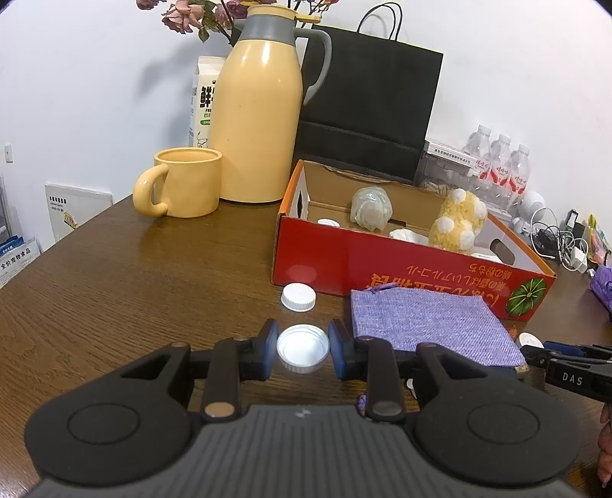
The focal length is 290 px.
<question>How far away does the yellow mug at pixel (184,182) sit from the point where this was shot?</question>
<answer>322 mm</answer>
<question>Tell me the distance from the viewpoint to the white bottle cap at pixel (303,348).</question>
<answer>131 mm</answer>
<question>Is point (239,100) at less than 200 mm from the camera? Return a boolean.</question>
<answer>False</answer>
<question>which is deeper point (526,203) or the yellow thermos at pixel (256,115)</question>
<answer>Point (526,203)</answer>
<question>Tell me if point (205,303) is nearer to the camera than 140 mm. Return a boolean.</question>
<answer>False</answer>
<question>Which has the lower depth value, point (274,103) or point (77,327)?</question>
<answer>Point (77,327)</answer>
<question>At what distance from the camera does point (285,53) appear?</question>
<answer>332 mm</answer>
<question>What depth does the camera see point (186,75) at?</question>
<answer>552 mm</answer>
